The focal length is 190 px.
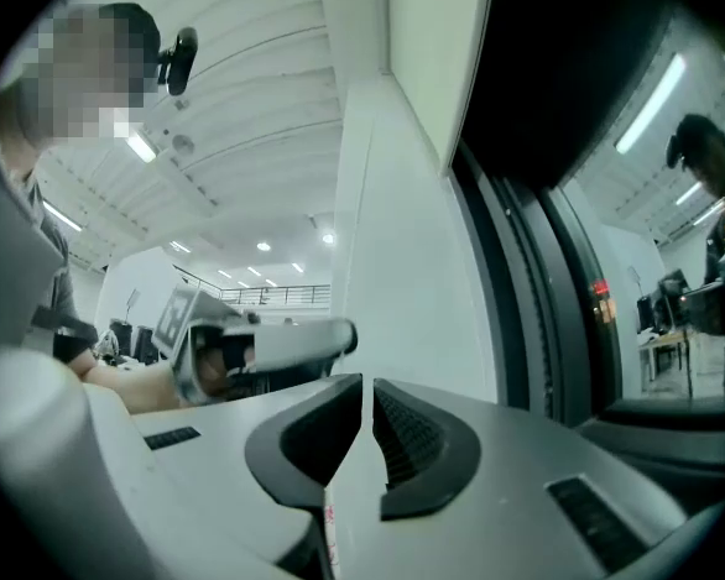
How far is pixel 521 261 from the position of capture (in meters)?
0.210

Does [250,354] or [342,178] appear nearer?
[250,354]

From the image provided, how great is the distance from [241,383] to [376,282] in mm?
216

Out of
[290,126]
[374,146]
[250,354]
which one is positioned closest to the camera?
[250,354]

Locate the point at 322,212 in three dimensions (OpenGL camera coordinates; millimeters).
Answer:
(-368, 705, -1605)

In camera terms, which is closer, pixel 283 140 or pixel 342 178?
pixel 342 178

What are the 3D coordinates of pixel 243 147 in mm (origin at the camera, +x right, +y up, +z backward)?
(-971, 1134, -1142)

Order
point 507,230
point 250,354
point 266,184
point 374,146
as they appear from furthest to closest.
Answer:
point 266,184
point 374,146
point 507,230
point 250,354

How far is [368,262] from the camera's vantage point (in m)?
0.297

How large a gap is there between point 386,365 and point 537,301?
225 mm

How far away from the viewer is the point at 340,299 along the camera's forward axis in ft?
0.920

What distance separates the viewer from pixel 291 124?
1.023 metres

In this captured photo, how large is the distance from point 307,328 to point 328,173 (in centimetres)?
171.7

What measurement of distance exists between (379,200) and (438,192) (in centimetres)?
12.1

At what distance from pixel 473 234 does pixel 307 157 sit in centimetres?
156.4

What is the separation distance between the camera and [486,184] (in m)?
0.260

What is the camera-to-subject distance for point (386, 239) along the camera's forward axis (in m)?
0.308

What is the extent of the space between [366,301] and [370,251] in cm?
8.4

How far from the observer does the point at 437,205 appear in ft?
1.042

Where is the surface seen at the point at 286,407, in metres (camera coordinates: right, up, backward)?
(-0.030, -0.046, -0.065)

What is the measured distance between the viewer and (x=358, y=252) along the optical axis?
303 millimetres

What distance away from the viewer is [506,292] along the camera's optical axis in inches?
9.20

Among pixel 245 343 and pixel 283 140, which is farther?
pixel 283 140
